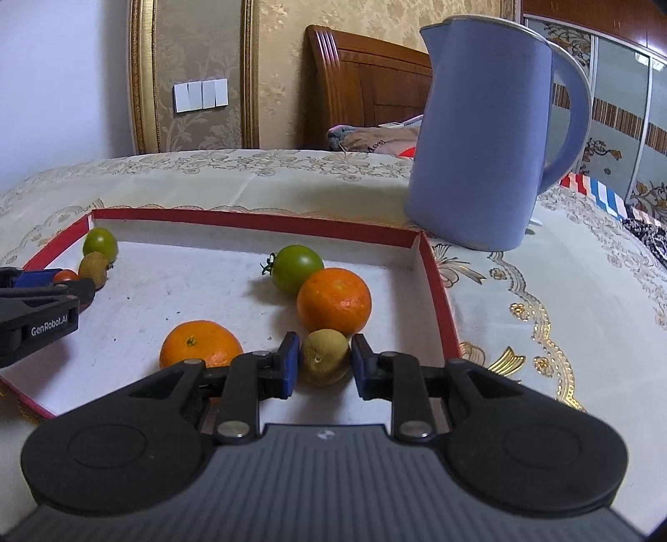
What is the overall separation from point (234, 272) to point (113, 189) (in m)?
0.314

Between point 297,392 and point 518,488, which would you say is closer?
point 518,488

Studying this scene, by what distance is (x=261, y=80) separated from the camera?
91.1 centimetres

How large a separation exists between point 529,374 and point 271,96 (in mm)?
1088

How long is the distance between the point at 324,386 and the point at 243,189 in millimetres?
288

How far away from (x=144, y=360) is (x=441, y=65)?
0.345 m

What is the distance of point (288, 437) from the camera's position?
0.055 metres

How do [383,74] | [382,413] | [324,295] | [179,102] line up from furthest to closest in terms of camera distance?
[383,74], [179,102], [324,295], [382,413]

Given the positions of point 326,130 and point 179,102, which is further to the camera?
point 326,130

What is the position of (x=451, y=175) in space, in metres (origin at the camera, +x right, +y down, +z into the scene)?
(0.121, -0.084, 0.271)

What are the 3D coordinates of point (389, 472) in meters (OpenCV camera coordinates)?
(0.011, 0.037, 0.045)

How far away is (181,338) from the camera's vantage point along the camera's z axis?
13.2 cm

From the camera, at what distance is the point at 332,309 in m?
0.164

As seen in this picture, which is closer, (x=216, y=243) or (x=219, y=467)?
(x=219, y=467)

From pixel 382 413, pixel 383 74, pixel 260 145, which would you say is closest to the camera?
pixel 382 413

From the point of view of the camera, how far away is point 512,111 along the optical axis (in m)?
0.217

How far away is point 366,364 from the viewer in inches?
4.01

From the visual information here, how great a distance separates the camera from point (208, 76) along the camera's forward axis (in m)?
0.765

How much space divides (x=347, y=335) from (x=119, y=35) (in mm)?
1021

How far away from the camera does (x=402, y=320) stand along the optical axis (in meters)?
0.194

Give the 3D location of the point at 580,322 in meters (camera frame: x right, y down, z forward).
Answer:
(0.216, 0.050, 0.193)

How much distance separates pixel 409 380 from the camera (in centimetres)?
7.9

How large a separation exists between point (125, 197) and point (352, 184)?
308mm
